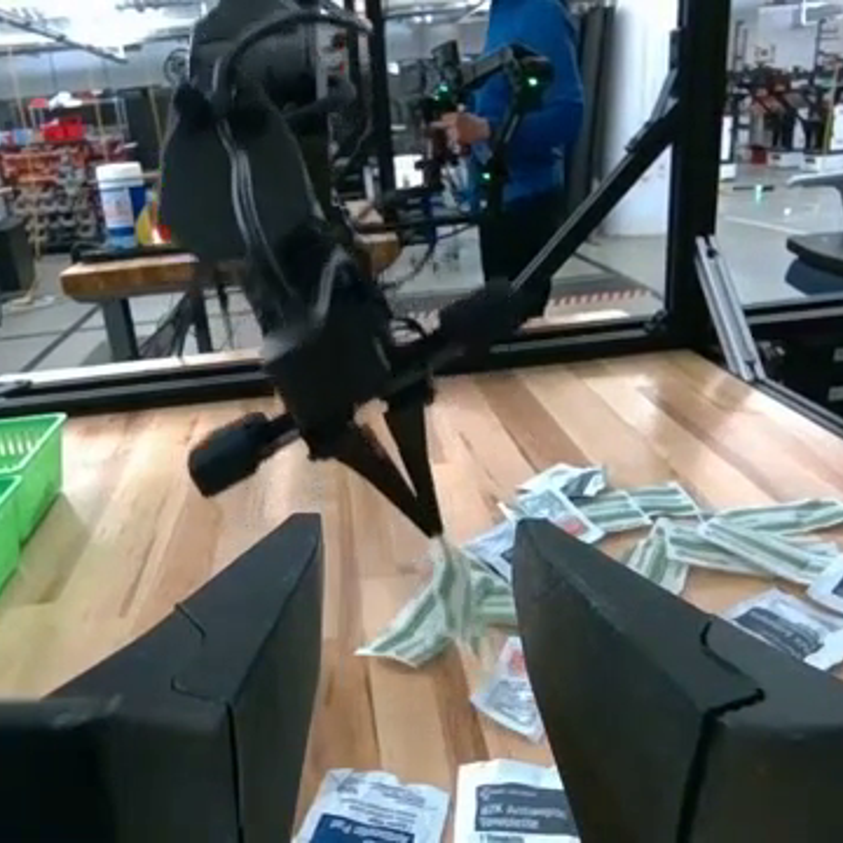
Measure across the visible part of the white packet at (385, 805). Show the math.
Actual span: about 5.3 cm
Opposite edges: (312, 805), (448, 805)
Span in the image = 448 - 312 = 136 px
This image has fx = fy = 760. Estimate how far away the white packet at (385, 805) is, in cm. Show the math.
Depth = focal length * actual span / span in the image = 760 * 5.3 / 136 = 29.6 cm
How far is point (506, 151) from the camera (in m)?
1.93
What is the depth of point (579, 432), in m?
0.61
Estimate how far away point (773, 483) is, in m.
0.50
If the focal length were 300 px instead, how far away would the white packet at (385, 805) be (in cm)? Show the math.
Depth = focal length * actual span / span in the image = 300 * 5.3 / 136 = 11.7 cm
